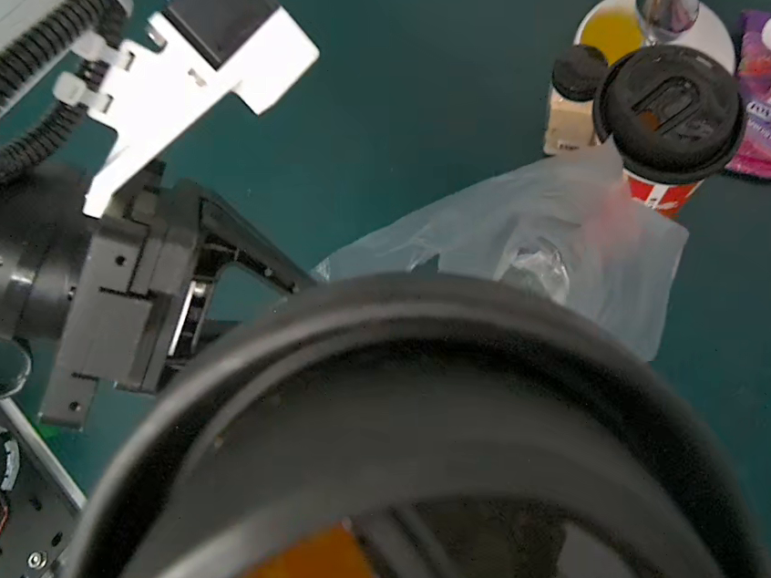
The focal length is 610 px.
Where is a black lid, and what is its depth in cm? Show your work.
Location: (672, 114)
Edges: (607, 77), (735, 150)
Size in the image = sqrt((735 - 607)**2 + (150 - 77)**2) = 147 px
True size ~ 8.5 cm
Depth = focal length * true size / size in the image = 610 * 8.5 / 147 = 35.3 cm
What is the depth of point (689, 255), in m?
0.52
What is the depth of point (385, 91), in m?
0.62
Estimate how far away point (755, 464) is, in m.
0.46
